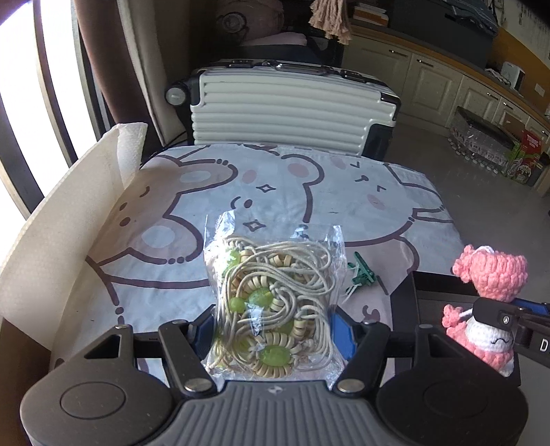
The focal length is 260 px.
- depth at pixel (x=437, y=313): 307 mm
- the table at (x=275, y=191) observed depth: 465 mm
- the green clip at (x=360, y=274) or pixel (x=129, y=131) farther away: pixel (x=129, y=131)
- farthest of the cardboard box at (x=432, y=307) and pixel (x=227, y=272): the cardboard box at (x=432, y=307)
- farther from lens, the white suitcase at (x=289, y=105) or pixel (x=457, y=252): the white suitcase at (x=289, y=105)
